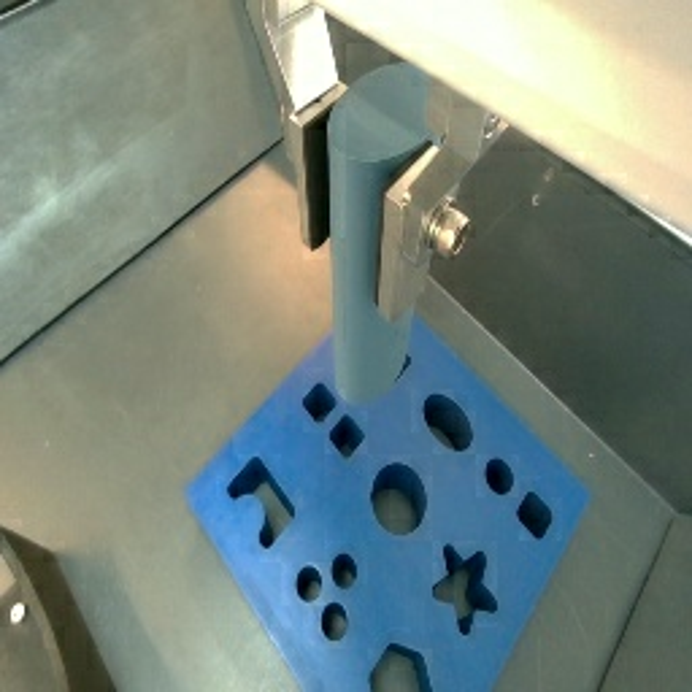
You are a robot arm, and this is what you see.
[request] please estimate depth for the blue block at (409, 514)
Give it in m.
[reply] Roughly 0.371 metres.
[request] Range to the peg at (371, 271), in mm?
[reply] I'd estimate 138 millimetres.
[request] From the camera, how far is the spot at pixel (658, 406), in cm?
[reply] The camera is 36.0 centimetres from the spot at pixel (658, 406).
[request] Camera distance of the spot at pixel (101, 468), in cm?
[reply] I'd say 39.2 centimetres.
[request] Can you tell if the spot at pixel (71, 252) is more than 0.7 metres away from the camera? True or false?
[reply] false
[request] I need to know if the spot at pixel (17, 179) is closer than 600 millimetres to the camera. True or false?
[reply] true
